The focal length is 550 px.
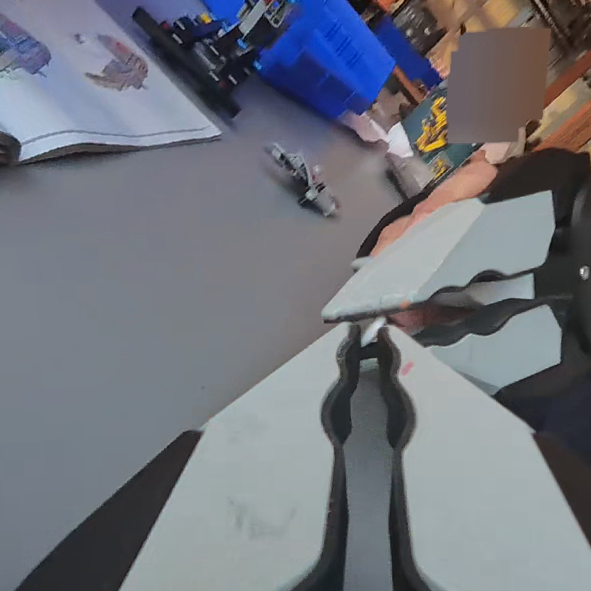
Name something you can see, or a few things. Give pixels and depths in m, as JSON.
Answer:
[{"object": "small grey sub-assembly", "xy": [306, 180], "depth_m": 0.440}, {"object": "part-built black model", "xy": [215, 40], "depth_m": 0.483}, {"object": "grey table", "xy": [37, 328], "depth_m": 0.190}]

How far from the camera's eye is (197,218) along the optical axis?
12.44 inches

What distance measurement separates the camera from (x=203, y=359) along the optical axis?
0.235 metres

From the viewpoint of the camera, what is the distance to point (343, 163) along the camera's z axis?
0.647m

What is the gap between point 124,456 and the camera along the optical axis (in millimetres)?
175

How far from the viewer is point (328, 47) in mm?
767

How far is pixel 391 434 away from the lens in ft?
0.361

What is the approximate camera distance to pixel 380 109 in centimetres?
118.3

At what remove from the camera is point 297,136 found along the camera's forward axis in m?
0.577
